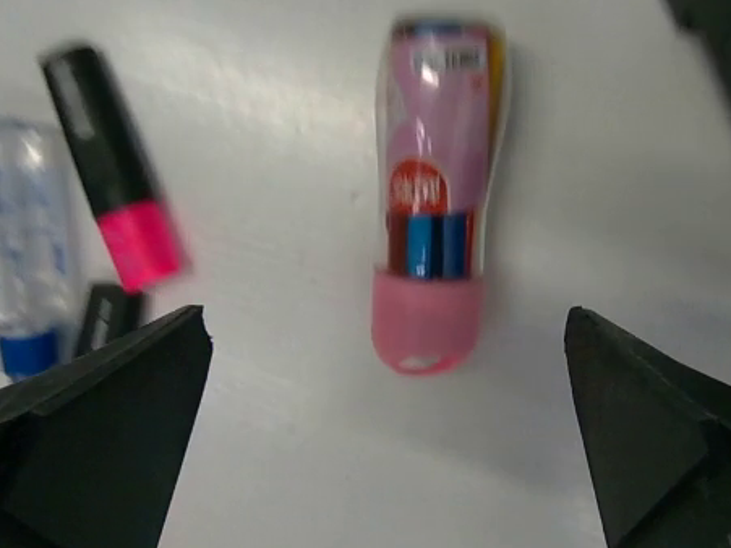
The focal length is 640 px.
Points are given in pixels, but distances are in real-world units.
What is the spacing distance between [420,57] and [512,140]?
67 millimetres

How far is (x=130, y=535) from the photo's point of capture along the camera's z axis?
114 mm

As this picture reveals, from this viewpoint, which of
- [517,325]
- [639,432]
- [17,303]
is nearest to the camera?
[639,432]

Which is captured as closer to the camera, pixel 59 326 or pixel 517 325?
pixel 517 325

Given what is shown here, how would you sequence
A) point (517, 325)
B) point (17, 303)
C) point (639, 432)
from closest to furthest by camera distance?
point (639, 432) < point (517, 325) < point (17, 303)

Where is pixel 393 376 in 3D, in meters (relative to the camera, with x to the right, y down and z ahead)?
(0.012, 0.044, 0.278)

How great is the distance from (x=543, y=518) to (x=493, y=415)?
5.1cm

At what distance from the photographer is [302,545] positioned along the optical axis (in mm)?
298

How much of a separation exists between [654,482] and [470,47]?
151 millimetres

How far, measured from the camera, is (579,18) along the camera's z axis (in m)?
0.241

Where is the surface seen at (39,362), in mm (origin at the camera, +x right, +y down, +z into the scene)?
(-139, 38, 283)

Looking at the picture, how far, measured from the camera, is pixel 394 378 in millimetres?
277

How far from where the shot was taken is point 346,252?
0.272m

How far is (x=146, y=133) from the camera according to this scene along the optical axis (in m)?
0.278

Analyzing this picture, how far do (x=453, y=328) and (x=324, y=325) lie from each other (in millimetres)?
69

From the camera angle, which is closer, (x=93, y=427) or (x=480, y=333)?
(x=93, y=427)

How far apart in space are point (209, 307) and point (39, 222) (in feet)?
0.280

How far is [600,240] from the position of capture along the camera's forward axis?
0.832 ft

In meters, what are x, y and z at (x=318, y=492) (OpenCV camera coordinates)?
(-0.021, 0.098, 0.292)

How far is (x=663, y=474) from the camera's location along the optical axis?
0.090 metres

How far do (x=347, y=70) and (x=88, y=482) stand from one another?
20.0cm

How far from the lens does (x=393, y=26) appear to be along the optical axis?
254 mm
